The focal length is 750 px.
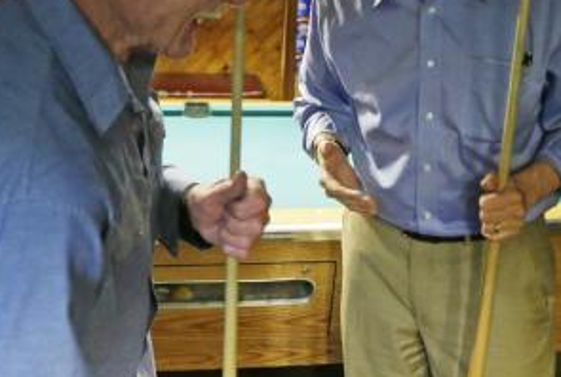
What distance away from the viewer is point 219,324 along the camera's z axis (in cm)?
211

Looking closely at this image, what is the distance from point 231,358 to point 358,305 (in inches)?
27.6

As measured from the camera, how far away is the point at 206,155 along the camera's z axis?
2.69 meters

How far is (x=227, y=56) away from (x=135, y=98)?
5439 millimetres

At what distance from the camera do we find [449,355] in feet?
5.63

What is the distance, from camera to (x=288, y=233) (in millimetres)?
1973

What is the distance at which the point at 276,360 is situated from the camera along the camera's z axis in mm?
2178

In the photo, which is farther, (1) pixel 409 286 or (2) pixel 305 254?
(2) pixel 305 254

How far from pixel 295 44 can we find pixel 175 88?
2.10 m

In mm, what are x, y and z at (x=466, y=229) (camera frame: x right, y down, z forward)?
(407, 87, 1668)

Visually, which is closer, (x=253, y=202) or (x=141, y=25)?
(x=141, y=25)

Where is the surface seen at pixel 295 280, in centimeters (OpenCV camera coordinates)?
(4, 25, 209)

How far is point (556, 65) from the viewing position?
1.62 metres

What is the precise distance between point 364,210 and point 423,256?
6.6 inches

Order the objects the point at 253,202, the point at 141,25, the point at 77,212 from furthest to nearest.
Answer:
the point at 253,202, the point at 141,25, the point at 77,212

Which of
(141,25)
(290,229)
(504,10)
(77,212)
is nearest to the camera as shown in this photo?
(77,212)

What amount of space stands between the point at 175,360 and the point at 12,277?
4.79ft

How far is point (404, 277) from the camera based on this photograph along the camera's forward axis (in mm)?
1725

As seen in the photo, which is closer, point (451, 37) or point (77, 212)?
point (77, 212)

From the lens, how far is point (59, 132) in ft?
2.47

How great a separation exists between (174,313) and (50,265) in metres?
1.37

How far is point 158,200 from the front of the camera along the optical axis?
1308mm

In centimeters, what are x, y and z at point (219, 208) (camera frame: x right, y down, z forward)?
(-10, 3, 123)
